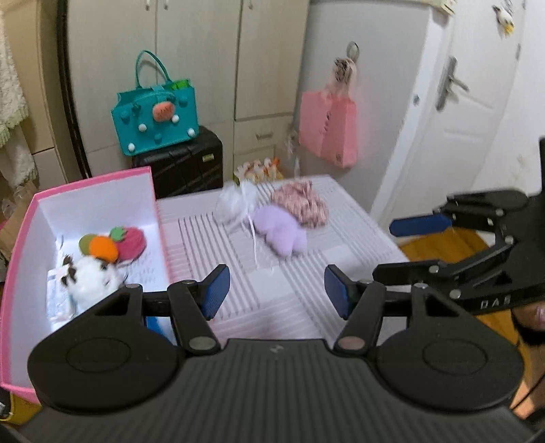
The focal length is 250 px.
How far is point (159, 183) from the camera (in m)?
0.868
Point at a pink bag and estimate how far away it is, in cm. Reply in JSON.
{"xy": [328, 131], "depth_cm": 99.7}
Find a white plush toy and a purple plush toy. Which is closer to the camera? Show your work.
White plush toy: pixel (91, 279), depth ≈ 22.3 cm
Purple plush toy: pixel (273, 222), depth ≈ 39.0 cm
Compare the depths: 22.3 < 39.0
Closer to the camera: white plush toy
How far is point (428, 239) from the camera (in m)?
1.408
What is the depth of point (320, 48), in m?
0.995
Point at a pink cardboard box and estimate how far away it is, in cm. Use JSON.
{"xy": [95, 205], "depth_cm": 31.3}
